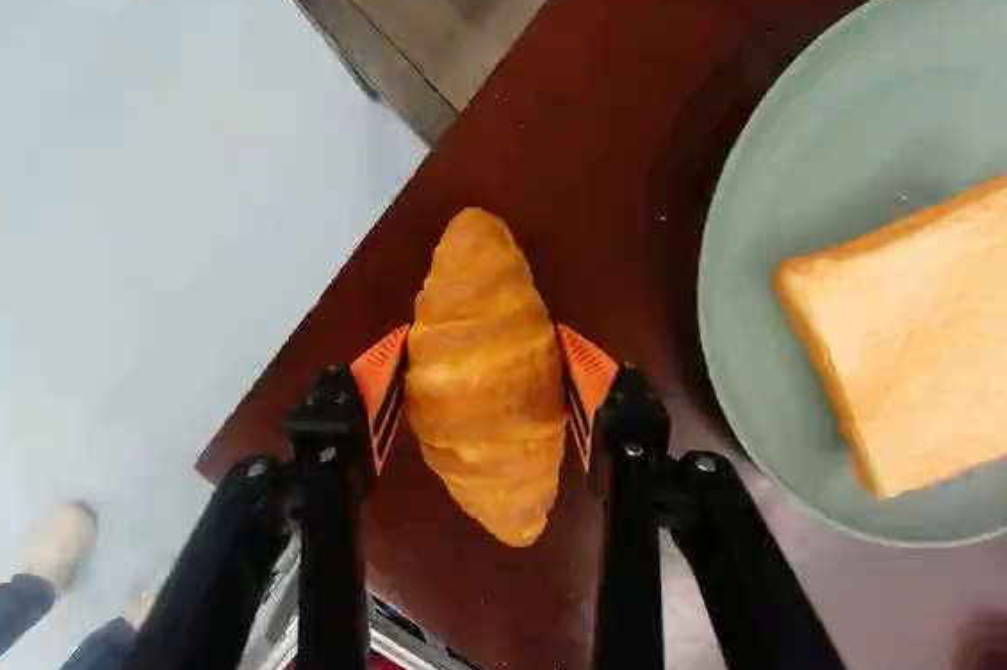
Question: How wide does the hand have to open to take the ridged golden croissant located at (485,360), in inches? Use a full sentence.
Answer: Side to side, the width of the ridged golden croissant located at (485,360) is about 2.3 in.

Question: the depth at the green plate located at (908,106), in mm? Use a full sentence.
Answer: In camera coordinates, the green plate located at (908,106) has a depth of 184 mm.

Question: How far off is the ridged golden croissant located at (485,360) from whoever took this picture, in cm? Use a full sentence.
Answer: The ridged golden croissant located at (485,360) has a depth from the camera of 15.4 cm.

